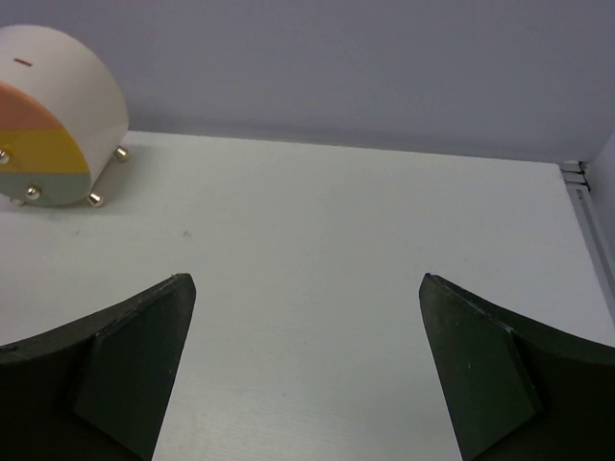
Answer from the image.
Operator: Tell me the distance from the camera to the spot at (571,58).
[A] 34 in
[B] 53 in
[C] 22 in
[D] 82 in
Robot: C
Operator: What's the camera depth reading for the spot at (559,136)?
[A] 55 in
[B] 26 in
Robot: B
Operator: Estimate the distance between the camera and the spot at (268,289).
[A] 8 in
[B] 13 in
[C] 21 in
Robot: C
Operator: The spot at (143,201) or the spot at (606,329): which one is nearer the camera?
[A] the spot at (143,201)
[B] the spot at (606,329)
Robot: B
Operator: Estimate the camera's range to the spot at (258,153).
[A] 29 in
[B] 52 in
[C] 16 in
[D] 9 in
Robot: A
Operator: Give me the range from the camera to the spot at (239,185).
[A] 27 in
[B] 53 in
[C] 208 in
[D] 105 in
Robot: A
